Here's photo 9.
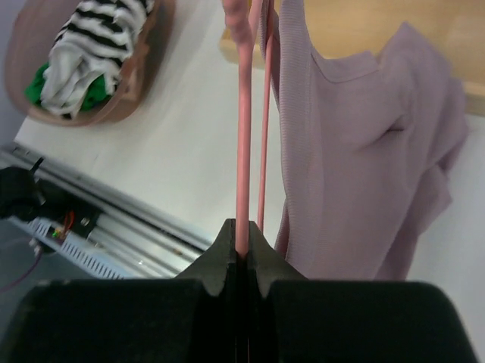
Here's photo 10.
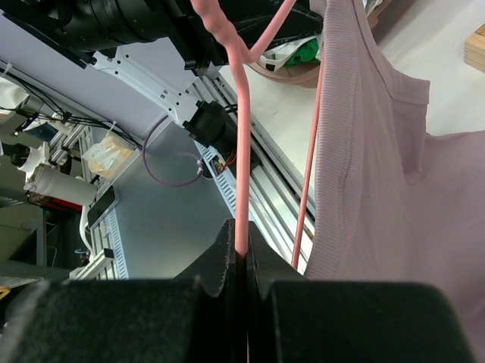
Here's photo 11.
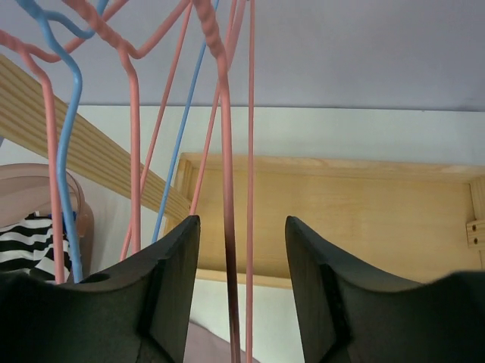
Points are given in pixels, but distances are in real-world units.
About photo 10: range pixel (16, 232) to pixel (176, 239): 114 in
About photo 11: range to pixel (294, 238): 5 in
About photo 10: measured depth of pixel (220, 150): 27 in
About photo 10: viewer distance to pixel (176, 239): 28 in
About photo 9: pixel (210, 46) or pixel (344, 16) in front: Pixel (344, 16)
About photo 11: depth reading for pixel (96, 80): 26 in
